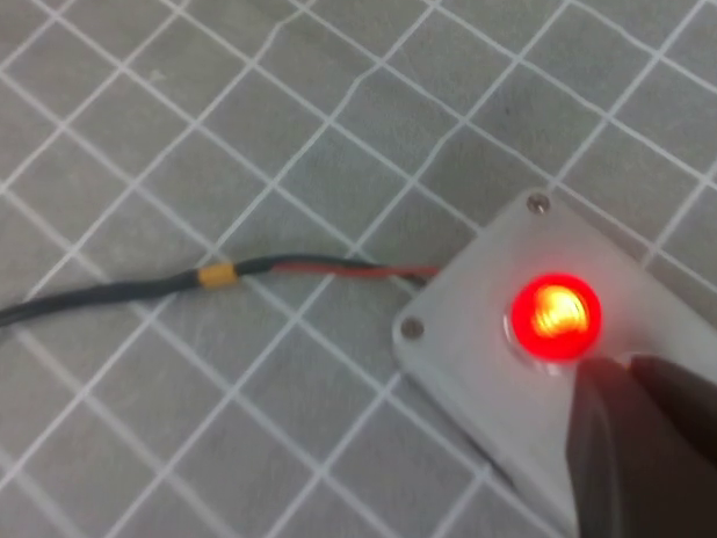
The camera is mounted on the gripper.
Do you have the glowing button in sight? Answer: Yes
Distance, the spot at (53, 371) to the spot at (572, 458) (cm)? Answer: 24.7
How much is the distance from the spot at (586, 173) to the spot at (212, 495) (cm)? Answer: 20.8
